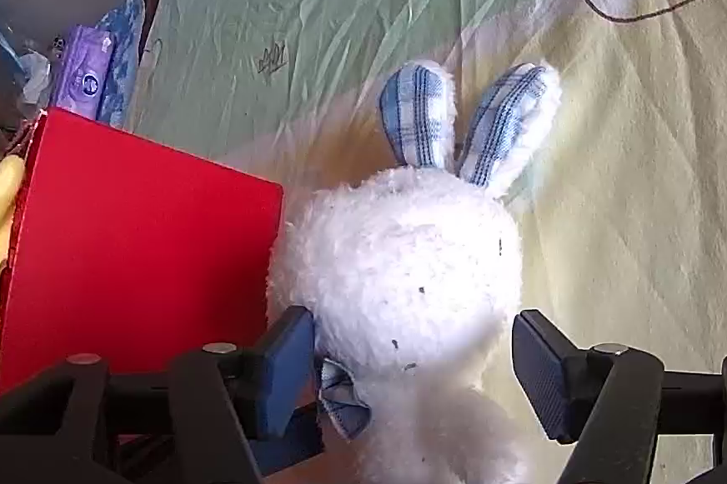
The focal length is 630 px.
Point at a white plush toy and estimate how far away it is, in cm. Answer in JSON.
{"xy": [403, 264], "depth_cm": 13.8}
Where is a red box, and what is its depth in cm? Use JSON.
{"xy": [139, 252], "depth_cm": 25.9}
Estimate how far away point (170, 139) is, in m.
0.47
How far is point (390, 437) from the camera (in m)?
0.14
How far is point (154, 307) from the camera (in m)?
0.26
